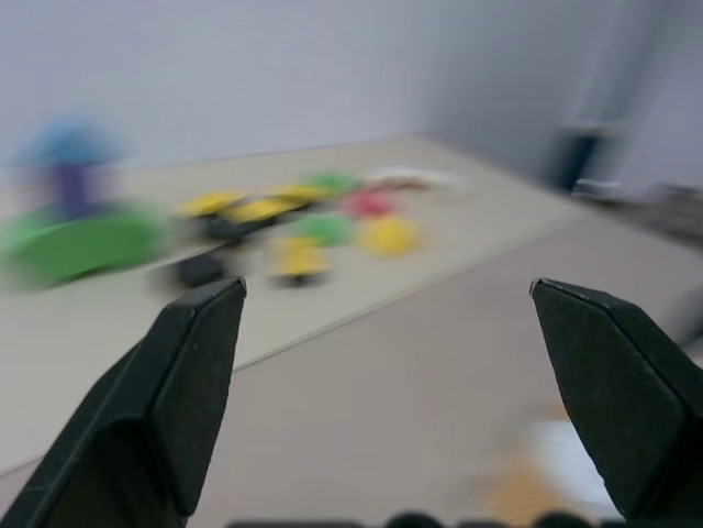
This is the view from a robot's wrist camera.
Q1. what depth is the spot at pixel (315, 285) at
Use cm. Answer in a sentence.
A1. The spot at pixel (315, 285) appears at a camera distance of 44.0 centimetres.

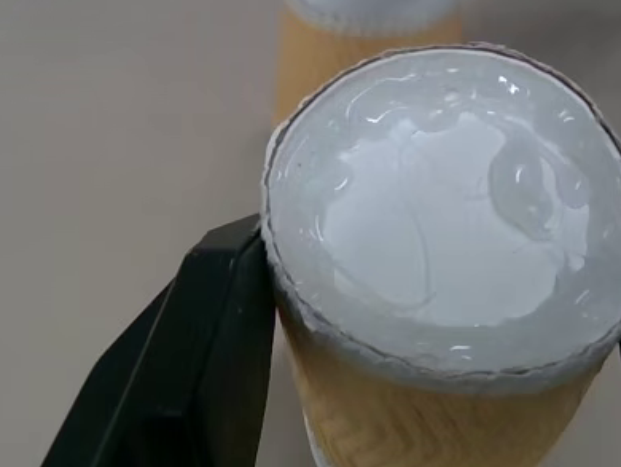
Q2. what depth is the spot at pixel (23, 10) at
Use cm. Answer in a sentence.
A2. The spot at pixel (23, 10) appears at a camera distance of 32.7 centimetres.

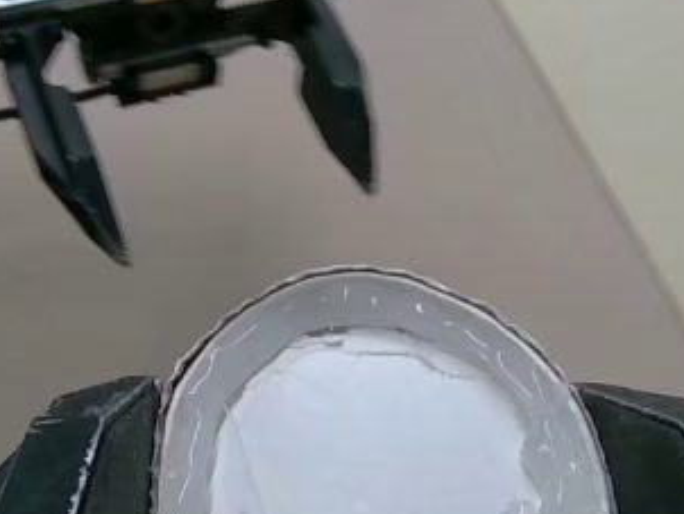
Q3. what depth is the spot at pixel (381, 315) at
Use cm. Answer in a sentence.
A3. The spot at pixel (381, 315) appears at a camera distance of 10.7 centimetres.

